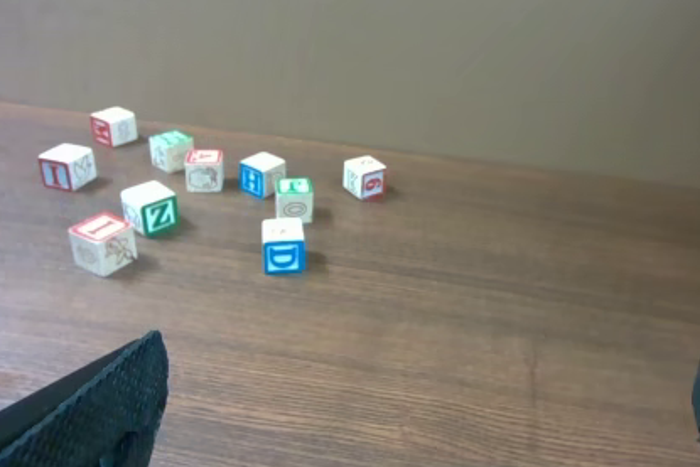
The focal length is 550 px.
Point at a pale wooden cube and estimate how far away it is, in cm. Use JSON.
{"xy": [68, 161], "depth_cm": 47.2}
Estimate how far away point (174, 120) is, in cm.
63.6
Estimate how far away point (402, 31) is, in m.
0.574
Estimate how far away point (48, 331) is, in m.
0.331
